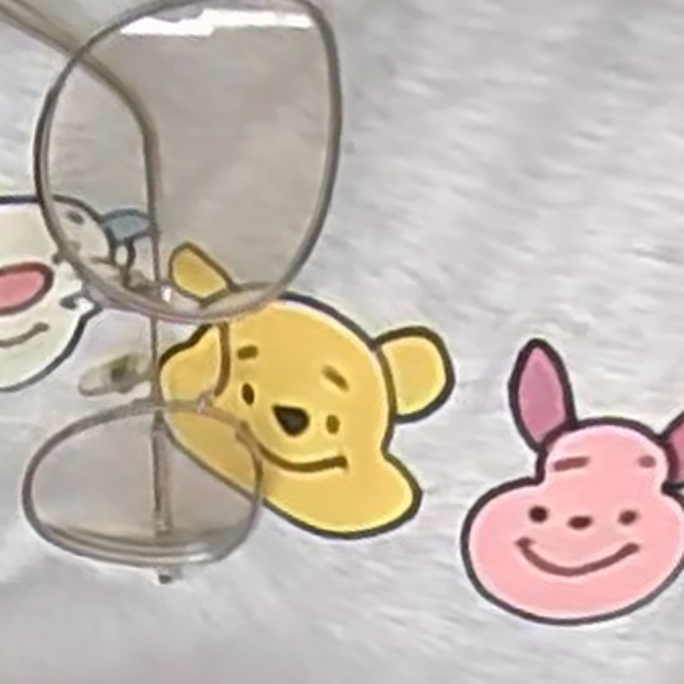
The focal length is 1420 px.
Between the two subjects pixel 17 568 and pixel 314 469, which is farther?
pixel 17 568

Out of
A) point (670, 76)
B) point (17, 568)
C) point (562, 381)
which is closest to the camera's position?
point (670, 76)

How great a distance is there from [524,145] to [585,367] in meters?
0.036

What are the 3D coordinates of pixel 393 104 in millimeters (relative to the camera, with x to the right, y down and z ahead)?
(7, -35, 216)

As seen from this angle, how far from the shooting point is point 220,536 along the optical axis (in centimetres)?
27.5

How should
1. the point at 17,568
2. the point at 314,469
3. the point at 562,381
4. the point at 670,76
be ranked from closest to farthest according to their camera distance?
the point at 670,76
the point at 562,381
the point at 314,469
the point at 17,568

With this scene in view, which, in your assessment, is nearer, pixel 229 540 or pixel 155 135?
pixel 155 135

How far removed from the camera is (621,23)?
19.8 centimetres

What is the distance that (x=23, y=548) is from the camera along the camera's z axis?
304mm

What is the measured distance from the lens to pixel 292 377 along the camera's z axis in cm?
24.7

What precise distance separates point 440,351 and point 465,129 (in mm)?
34

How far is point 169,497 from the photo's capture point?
0.906 feet

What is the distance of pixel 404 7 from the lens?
209mm

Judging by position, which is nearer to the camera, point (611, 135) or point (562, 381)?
point (611, 135)

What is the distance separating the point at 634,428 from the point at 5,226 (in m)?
0.110

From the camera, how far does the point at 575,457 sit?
0.228 m

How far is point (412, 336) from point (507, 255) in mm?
23

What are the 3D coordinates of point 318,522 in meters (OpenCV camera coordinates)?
(-0.004, 0.032, 0.251)

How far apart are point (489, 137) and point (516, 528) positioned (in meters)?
0.065

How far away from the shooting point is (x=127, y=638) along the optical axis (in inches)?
12.08

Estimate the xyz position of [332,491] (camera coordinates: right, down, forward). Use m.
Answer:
(-0.002, 0.026, 0.248)

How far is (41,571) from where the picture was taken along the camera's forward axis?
1.008 ft
